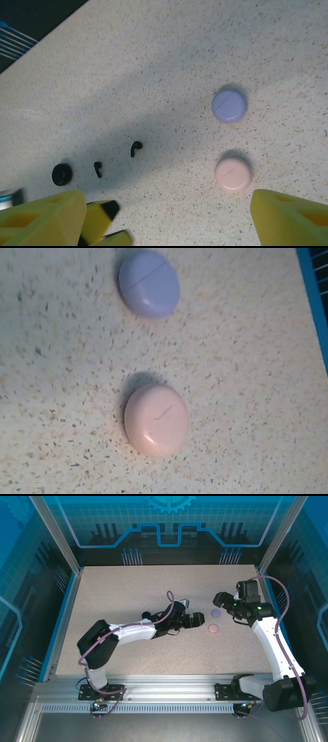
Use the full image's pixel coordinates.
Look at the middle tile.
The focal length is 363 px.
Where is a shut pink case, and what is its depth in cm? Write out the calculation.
Pixel: (155, 420)
Opposite edges: (156, 383), (156, 456)
Size in the image = 456 - 383 = 73 px
True size ≈ 4.7 cm
Distance from the camera = focal length * true size / size in the image = 363 * 4.7 / 73 = 23.4 cm
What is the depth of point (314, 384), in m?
0.45
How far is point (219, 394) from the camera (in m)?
0.31
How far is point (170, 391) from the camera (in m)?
0.24
